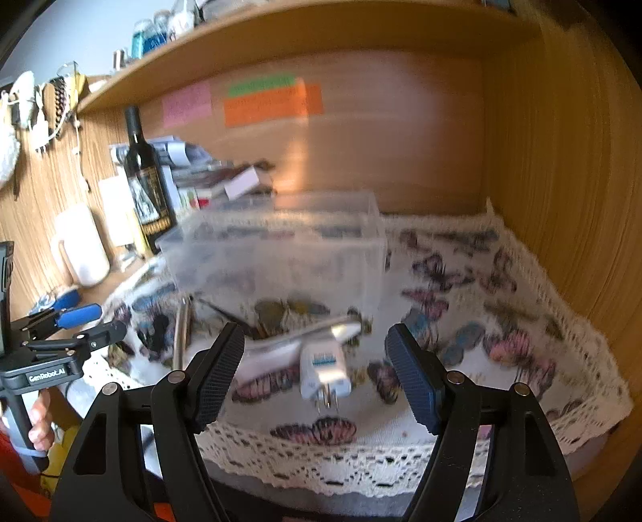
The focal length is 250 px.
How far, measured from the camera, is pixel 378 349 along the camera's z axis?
198 millimetres

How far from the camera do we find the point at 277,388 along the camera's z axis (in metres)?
0.172

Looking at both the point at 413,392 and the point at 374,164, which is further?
the point at 374,164

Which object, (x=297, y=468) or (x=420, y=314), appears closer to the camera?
(x=297, y=468)

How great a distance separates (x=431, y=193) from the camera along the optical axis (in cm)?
43.0

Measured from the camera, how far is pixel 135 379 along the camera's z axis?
169 millimetres

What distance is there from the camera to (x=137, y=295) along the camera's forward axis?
0.277 meters

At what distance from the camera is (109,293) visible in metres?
0.305

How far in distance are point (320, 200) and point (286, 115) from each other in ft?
0.679

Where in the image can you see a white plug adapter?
[325, 368]

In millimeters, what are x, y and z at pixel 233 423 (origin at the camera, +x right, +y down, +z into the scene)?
(-58, 111, 144)

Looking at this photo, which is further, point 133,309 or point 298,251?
point 133,309

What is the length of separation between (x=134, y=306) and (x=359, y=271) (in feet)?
0.933

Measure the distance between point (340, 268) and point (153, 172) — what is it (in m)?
0.357

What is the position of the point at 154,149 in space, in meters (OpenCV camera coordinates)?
(-0.283, -0.206, 0.333)

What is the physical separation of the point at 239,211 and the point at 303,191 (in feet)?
0.456

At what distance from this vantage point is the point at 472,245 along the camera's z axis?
1.077 ft

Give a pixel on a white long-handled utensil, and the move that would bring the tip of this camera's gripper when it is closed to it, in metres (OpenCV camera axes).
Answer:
[289,349], offset (-0.021, 0.024, 0.047)

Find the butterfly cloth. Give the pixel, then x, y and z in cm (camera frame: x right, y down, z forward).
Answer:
(501, 360), at (15.6, 7.9, 15.4)

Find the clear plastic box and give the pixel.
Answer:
(281, 245)

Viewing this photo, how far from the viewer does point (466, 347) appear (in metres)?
0.164
